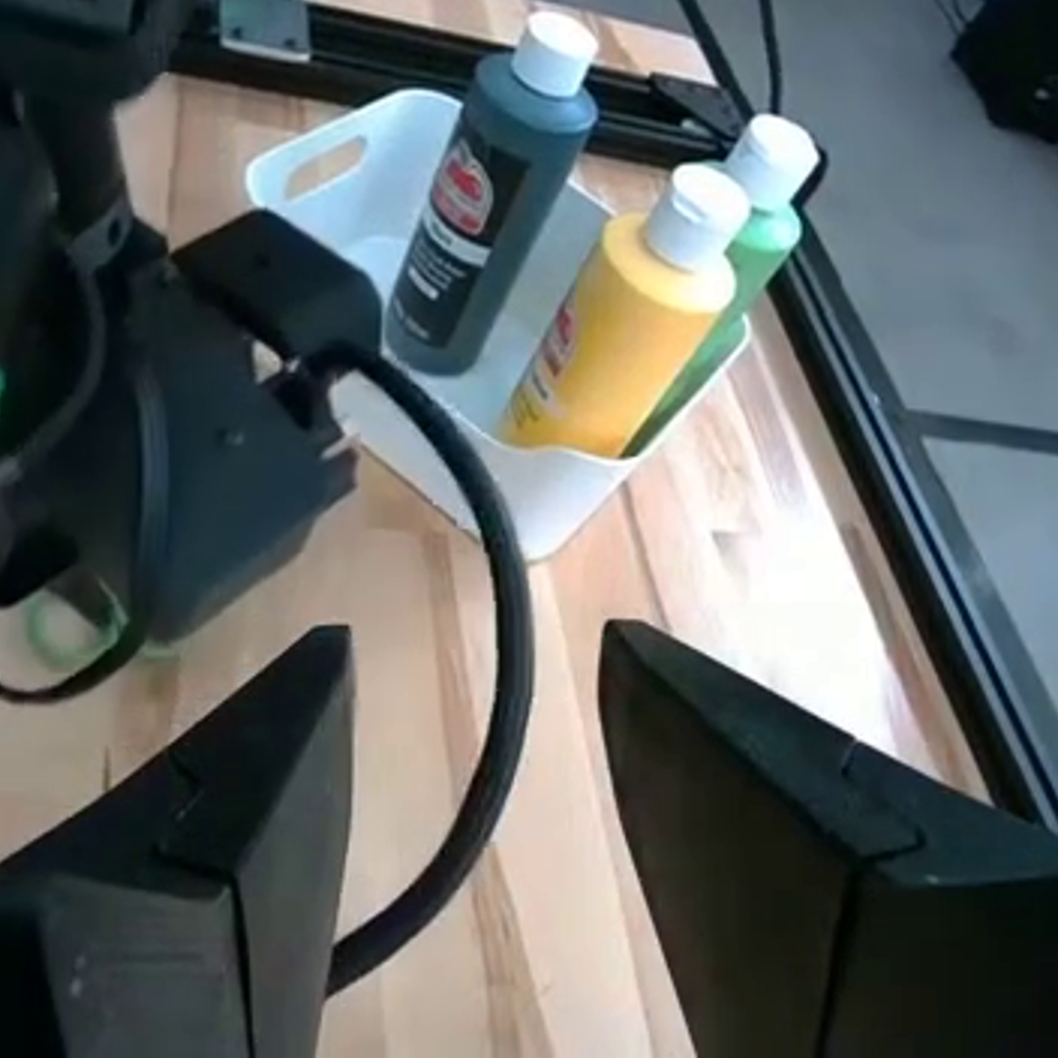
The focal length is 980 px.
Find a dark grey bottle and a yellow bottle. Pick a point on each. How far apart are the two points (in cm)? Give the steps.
Dark grey bottle: at (524, 124), depth ≈ 35.8 cm
Yellow bottle: at (653, 293), depth ≈ 30.8 cm
Offset in the image plane ≈ 8.1 cm
Depth offset = 35.8 - 30.8 = 5.0 cm
Distance = √(offset in the image plane² + depth offset²) = √(8.1² + 5.0²) = 9.5 cm
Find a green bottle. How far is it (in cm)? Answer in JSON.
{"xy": [773, 157], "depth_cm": 34.2}
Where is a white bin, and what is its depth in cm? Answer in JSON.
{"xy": [359, 211], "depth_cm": 47.3}
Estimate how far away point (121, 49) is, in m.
0.139
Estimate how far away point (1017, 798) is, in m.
0.406
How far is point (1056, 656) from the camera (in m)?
1.793
